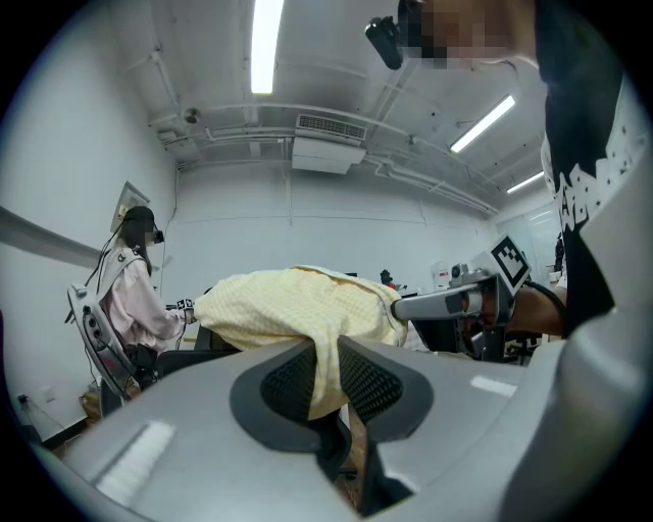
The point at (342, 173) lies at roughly 2.33 m from the camera.
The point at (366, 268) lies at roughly 2.29 m from the camera.
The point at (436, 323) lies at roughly 0.18 m from the camera.
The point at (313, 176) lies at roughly 2.35 m from the camera.
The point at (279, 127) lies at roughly 1.64 m from the camera.
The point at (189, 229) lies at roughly 1.72 m from the camera.
